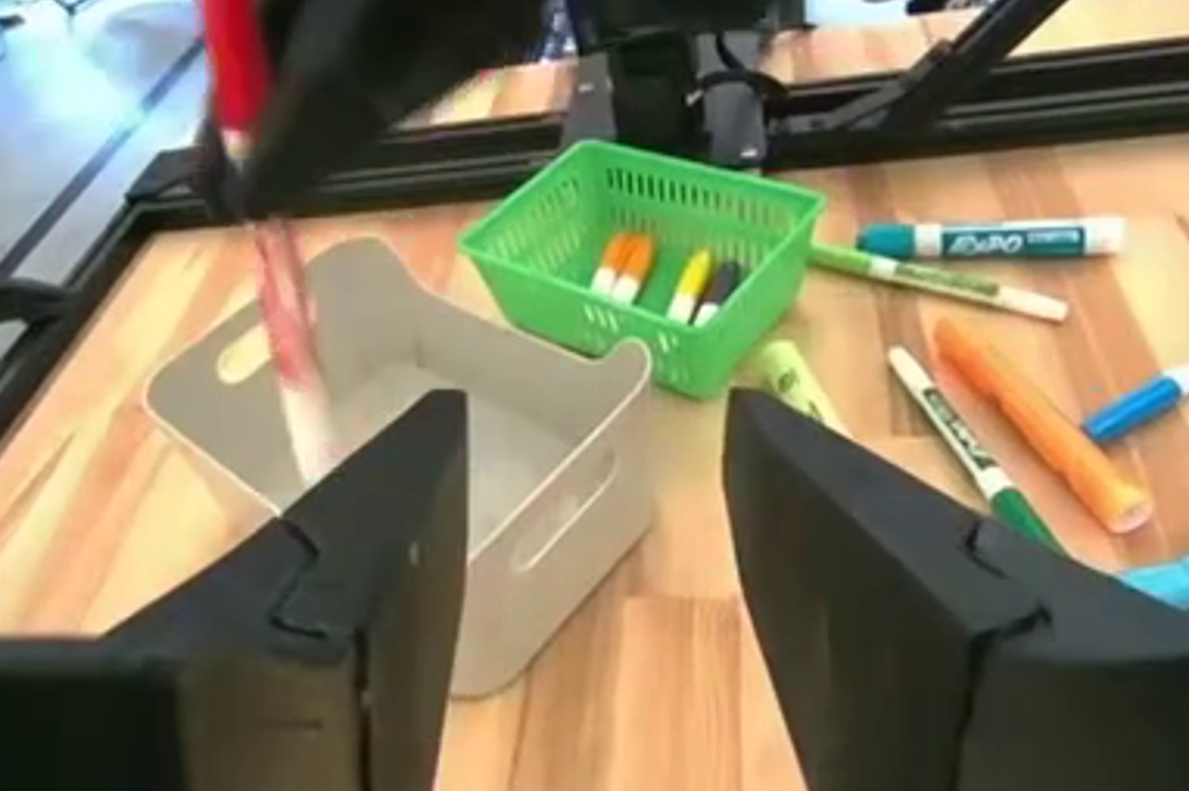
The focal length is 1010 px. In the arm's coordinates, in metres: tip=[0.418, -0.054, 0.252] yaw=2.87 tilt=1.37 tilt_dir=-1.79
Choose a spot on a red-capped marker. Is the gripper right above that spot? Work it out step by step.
Red-capped marker: at (228, 7)
Spot straight below the gripper: below the image
Offset right in the image ≈ -0.064 m
Offset up in the image ≈ 0.120 m
Image right, in the arm's axes = (cos(yaw), sin(yaw)) = (cos(2.87), sin(2.87)) = (-0.963, 0.268)
Image up, in the arm's axes = (-sin(yaw), cos(yaw)) = (-0.268, -0.963)
Move = offset right × image right + offset up × image up = -0.064 × (-0.963, 0.268) + 0.120 × (-0.268, -0.963) = (0.029, -0.133) m
Goal = tip + move = (0.418, -0.054) + (0.029, -0.133) = (0.447, -0.187) m
Length of the move = √(0.029² + (-0.133)²) = 0.136 m
Lined up (within 0.02 m)? 0.136 ≥ 0.02, so no
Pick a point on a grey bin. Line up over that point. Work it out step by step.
Grey bin: at (552, 543)
Spot straight below the gripper: below the image
Offset right in the image ≈ -0.046 m
Offset up in the image ≈ 0.168 m
Image right, in the arm's axes = (cos(yaw), sin(yaw)) = (cos(2.87), sin(2.87)) = (-0.963, 0.268)
Image up, in the arm's axes = (-sin(yaw), cos(yaw)) = (-0.268, -0.963)
Move = offset right × image right + offset up × image up = -0.046 × (-0.963, 0.268) + 0.168 × (-0.268, -0.963) = (-0.001, -0.174) m
Goal = tip + move = (0.418, -0.054) + (-0.001, -0.174) = (0.417, -0.228) m
Length of the move = √((-0.001)² + (-0.174)²) = 0.174 m
Lined up before the move (within 0.02 m)? 0.174 ≥ 0.02, so no
